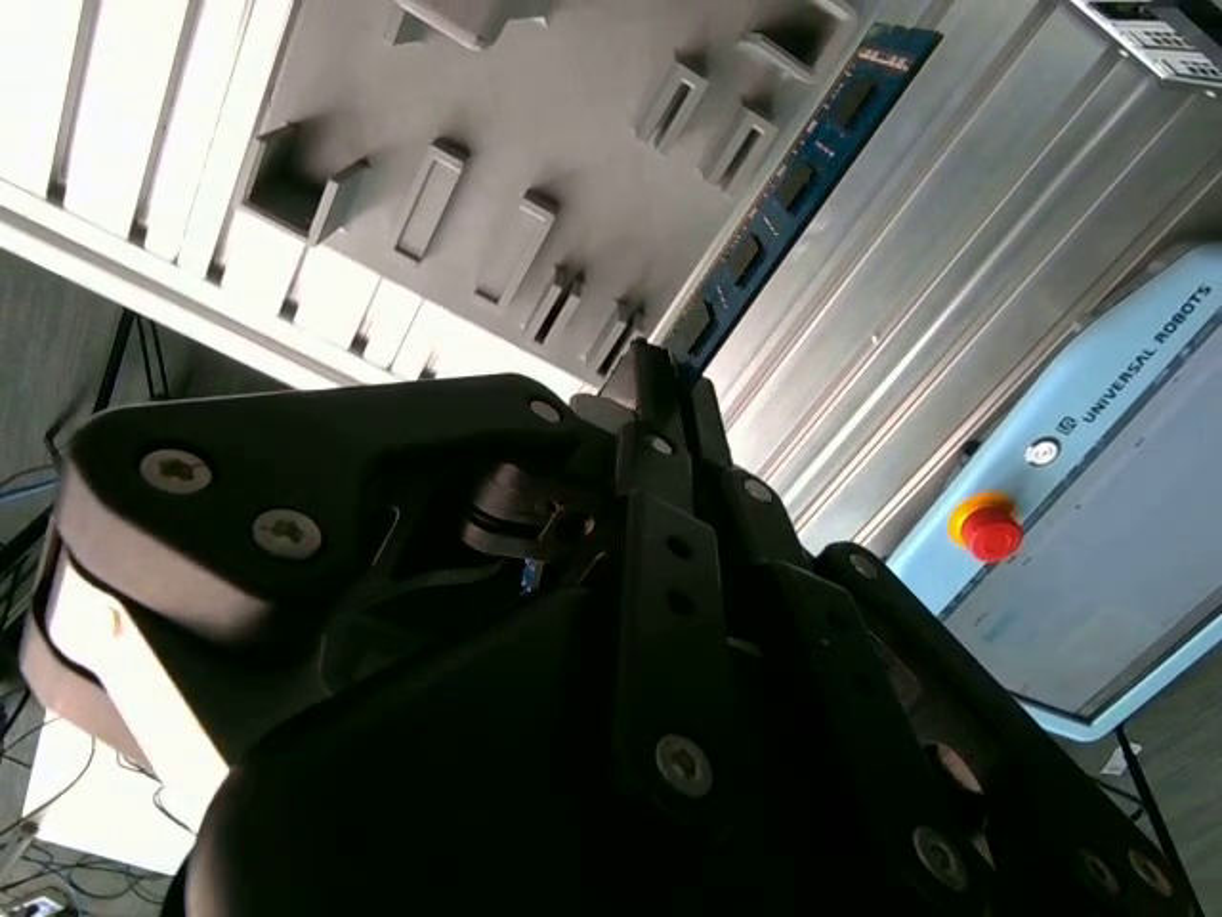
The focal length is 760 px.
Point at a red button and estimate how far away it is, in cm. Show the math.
Location: (990, 530)
Endpoints: (971, 514), (1011, 554)
Size in pixels = √((1011 − 971)² + (554 − 514)²) = 57 px
True size ≈ 3.0 cm
Depth = focal length × true size / size in pixels = 760 × 3.0 / 57 = 40.0 cm
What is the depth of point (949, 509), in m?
0.411
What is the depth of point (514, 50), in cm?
32.7
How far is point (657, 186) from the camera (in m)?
0.357
